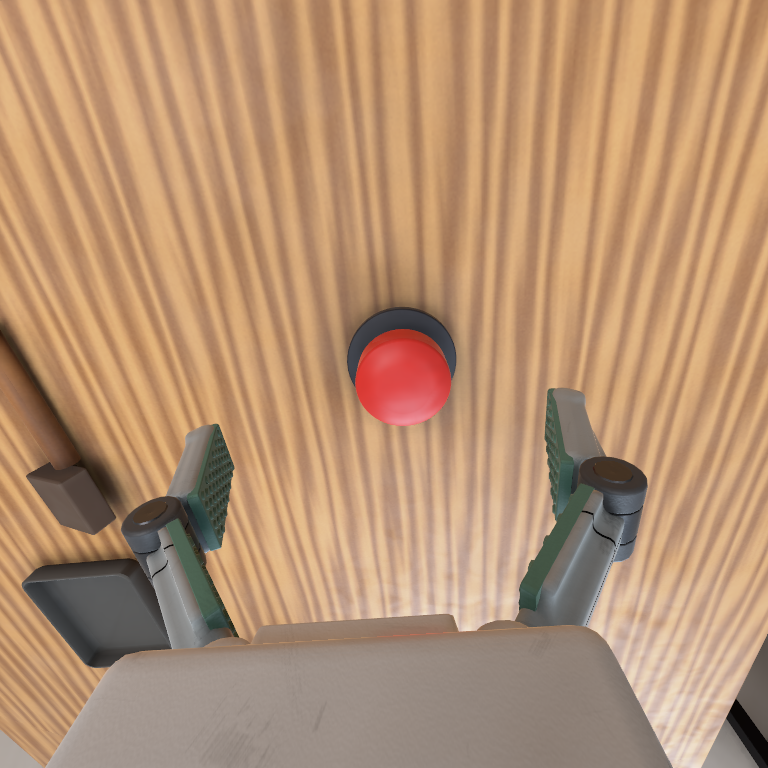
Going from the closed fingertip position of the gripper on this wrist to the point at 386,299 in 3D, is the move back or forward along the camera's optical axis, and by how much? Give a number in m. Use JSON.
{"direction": "forward", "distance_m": 0.062}

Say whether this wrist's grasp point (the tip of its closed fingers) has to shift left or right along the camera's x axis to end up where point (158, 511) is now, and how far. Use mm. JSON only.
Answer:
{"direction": "left", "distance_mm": 65}

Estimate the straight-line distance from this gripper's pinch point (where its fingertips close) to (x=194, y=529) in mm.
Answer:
78

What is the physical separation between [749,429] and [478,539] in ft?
0.69

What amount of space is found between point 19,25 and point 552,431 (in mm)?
300

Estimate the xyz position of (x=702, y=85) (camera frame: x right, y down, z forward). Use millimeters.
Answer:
(154, -144, 173)

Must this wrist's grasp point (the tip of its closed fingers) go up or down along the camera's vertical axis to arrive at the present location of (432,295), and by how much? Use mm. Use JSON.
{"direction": "up", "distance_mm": 74}

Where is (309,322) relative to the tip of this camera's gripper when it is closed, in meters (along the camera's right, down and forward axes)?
(-0.046, -0.059, 0.069)

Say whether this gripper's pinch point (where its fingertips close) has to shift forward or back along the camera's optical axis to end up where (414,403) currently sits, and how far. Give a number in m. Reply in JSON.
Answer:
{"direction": "forward", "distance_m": 0.034}

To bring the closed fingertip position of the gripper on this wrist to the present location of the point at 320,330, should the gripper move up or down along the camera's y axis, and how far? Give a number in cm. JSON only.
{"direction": "up", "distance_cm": 5.4}

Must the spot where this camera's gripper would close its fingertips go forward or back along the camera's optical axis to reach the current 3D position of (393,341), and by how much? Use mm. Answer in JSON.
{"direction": "forward", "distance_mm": 26}

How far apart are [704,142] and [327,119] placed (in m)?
0.19

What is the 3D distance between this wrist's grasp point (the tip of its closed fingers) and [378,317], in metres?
0.08

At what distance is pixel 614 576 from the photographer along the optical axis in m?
0.32

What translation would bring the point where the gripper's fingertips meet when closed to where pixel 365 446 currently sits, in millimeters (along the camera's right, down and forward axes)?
(-13, 26, 107)

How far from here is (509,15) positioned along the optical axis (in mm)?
164

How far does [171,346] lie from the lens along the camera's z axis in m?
0.23

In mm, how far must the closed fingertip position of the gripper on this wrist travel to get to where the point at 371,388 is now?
37

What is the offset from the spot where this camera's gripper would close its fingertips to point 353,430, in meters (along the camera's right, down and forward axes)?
(-0.021, 0.014, 0.101)

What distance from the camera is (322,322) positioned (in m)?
0.23
